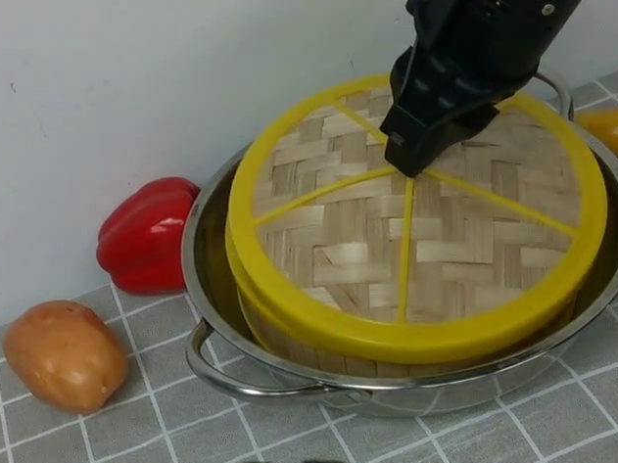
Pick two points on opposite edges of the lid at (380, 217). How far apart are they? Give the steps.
True size ≈ 21.4 cm
Edges: (230, 198), (599, 245)
Size in pixels = √((599 - 230)² + (245 - 198)²) = 372 px
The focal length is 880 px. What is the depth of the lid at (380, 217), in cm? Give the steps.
Distance = focal length · true size / size in pixels = 880 · 21.4 / 372 = 50.6 cm
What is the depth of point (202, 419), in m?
0.543
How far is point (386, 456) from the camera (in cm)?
50.5
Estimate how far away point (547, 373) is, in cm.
53.4
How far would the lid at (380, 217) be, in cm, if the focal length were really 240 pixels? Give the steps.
Distance = focal length · true size / size in pixels = 240 · 21.4 / 372 = 13.8 cm
